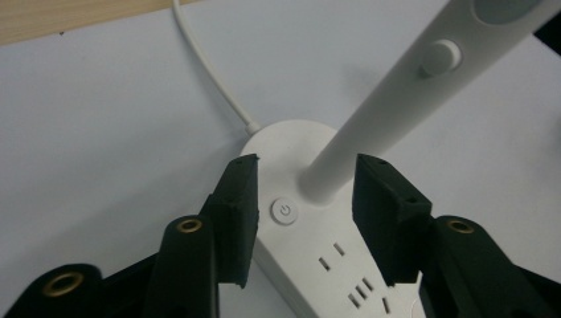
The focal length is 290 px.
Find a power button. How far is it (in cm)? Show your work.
Pixel: (285, 213)
Edges: (270, 211), (297, 211)
Size in pixels = 297 − 270 = 27 px
Physical size ≈ 1.5 cm
Depth = focal length × physical size ÷ size in pixels = 290 × 1.5 ÷ 27 = 16.1 cm
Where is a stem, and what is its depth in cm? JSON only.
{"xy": [376, 111], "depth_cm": 10.8}
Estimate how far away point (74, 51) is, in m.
0.206
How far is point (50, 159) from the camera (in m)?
0.168
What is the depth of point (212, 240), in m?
0.065
